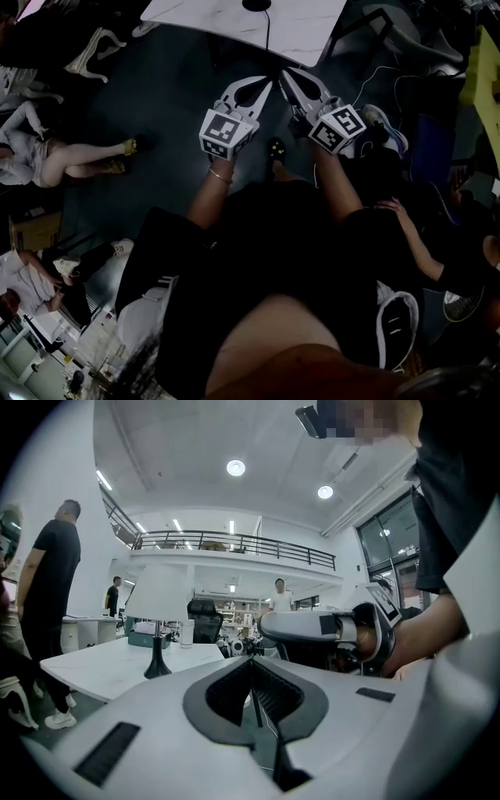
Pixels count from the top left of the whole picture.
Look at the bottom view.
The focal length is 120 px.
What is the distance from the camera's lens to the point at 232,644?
2579 millimetres

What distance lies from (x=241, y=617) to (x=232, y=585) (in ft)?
4.194

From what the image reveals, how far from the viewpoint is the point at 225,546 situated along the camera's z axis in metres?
3.609

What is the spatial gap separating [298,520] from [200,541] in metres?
3.822

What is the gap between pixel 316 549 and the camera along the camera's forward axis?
4087 mm

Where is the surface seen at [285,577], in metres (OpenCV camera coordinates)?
(1.184, -0.719, 3.742)

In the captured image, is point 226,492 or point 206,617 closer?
point 206,617

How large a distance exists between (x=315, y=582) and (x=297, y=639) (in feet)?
15.004

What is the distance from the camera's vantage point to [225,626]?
3257 mm

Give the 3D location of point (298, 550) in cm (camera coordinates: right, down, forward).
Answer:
(174.6, -177.1, 389.0)

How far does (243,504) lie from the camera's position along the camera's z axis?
358.6cm

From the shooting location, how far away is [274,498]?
344.2 cm

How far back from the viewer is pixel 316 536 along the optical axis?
422.3 centimetres

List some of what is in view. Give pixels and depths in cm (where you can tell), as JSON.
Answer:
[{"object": "white table", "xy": [93, 669]}, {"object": "white cup", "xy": [185, 632], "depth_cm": 65.8}, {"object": "teal box", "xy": [144, 637], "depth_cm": 51.8}, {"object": "black office chair", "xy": [206, 618], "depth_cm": 127.5}, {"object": "white shade", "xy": [160, 592], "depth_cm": 27.5}]

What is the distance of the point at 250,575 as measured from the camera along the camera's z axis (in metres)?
3.674

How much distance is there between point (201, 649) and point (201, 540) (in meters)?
3.744

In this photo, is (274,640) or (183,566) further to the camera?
(183,566)

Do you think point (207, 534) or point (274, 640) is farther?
point (207, 534)
